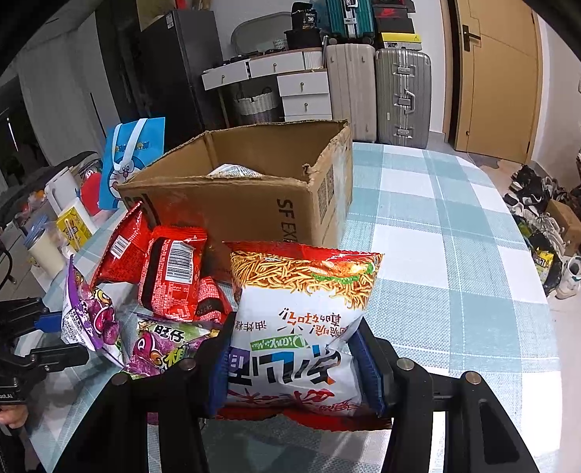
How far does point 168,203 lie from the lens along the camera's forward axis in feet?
0.591

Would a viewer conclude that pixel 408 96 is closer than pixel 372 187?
No

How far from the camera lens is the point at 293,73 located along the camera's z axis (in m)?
1.594

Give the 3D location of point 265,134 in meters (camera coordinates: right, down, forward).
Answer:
(-0.033, -0.133, 0.292)

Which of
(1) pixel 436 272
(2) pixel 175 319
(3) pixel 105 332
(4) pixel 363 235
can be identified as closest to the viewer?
(3) pixel 105 332

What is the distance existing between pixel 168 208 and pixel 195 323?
97 millimetres

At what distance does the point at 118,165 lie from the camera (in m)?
0.559

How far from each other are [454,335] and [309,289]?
0.156 metres

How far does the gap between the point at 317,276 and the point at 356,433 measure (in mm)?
121

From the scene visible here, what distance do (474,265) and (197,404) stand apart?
0.901 feet

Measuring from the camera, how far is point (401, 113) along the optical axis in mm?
1450

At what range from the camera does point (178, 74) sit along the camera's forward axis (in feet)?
5.599

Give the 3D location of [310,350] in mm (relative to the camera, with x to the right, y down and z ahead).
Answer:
(8, 42, 82)

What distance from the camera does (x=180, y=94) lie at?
1.857 m

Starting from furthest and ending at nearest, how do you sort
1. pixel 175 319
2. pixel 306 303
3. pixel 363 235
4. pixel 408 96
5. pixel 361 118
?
1. pixel 361 118
2. pixel 408 96
3. pixel 363 235
4. pixel 175 319
5. pixel 306 303

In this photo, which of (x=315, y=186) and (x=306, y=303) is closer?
(x=306, y=303)

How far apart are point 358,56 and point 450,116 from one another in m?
1.056

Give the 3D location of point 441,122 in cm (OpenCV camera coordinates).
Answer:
(139.3, -110.8, 175.7)

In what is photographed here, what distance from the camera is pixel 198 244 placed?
0.602 ft

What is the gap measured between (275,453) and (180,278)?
151 millimetres

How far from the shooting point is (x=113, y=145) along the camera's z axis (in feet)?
1.824

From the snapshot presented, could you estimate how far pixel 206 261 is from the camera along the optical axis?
0.687 feet

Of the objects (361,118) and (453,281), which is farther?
(361,118)
